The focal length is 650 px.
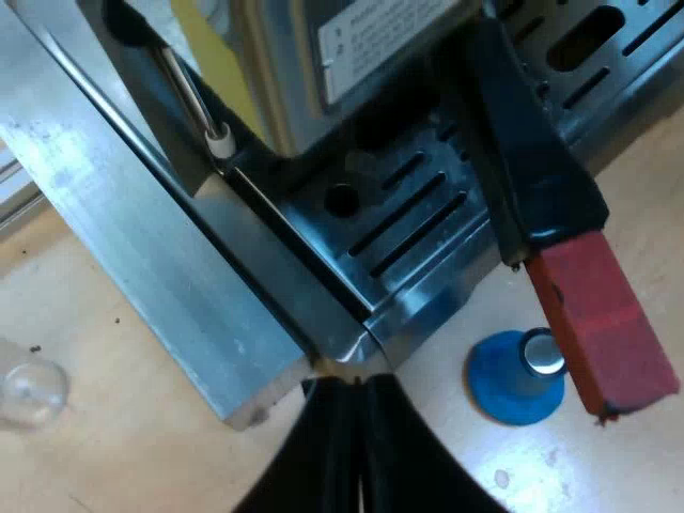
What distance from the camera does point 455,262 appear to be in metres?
0.327

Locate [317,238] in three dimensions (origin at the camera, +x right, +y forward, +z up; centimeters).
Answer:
(-1.7, 33.1, 1.8)

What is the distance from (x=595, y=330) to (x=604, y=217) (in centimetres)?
3.2

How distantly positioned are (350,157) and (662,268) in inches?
7.59

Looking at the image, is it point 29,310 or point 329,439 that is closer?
point 329,439

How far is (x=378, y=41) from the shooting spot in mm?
143

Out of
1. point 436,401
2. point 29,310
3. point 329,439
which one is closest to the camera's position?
point 329,439

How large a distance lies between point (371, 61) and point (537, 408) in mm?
246

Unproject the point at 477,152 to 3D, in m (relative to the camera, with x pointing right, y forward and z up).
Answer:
(0.038, 0.197, 0.037)

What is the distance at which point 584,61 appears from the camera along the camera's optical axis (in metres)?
0.361

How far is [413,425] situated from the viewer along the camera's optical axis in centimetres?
10.1

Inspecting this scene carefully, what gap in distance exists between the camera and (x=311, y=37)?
0.124 meters

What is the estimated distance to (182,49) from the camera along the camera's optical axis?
152 millimetres

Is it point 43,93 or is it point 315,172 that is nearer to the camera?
point 315,172

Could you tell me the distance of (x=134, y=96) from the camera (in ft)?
0.892

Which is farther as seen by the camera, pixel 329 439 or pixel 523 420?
pixel 523 420

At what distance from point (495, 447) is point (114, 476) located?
0.206 meters

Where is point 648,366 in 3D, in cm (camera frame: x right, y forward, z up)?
(7.6, 16.7, -2.4)

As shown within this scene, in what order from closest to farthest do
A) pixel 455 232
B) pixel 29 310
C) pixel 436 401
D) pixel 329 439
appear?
pixel 329 439 < pixel 455 232 < pixel 436 401 < pixel 29 310

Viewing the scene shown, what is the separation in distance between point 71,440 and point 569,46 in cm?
35.6

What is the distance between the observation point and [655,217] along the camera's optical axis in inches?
15.29

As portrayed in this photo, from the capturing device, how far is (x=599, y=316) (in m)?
0.171

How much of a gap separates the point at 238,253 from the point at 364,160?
8.3 cm
